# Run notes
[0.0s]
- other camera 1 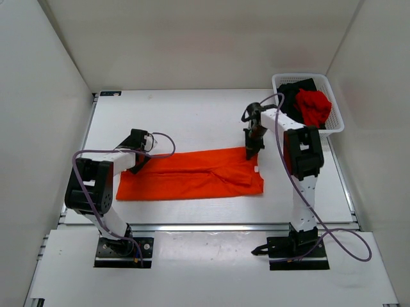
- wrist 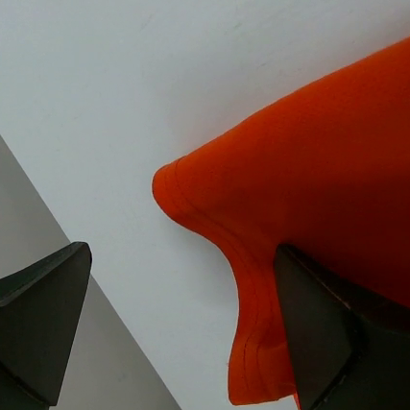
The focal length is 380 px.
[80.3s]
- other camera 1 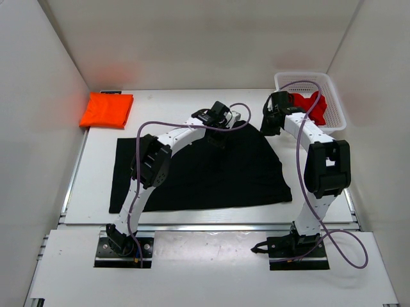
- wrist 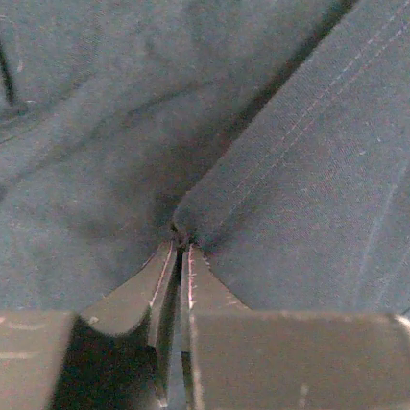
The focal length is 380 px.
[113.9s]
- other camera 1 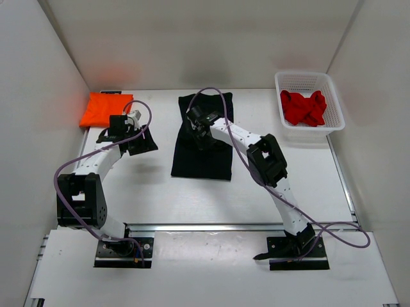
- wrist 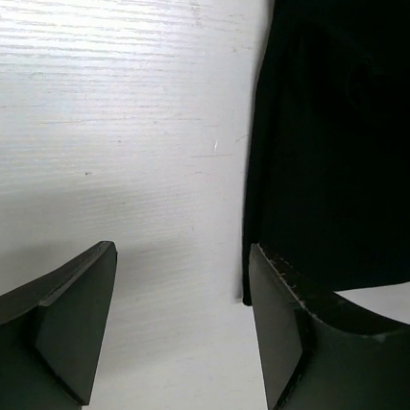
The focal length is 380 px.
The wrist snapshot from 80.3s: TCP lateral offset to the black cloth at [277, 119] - Right 40 mm
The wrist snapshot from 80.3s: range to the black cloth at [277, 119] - 160 mm
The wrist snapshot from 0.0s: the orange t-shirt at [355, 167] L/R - Right
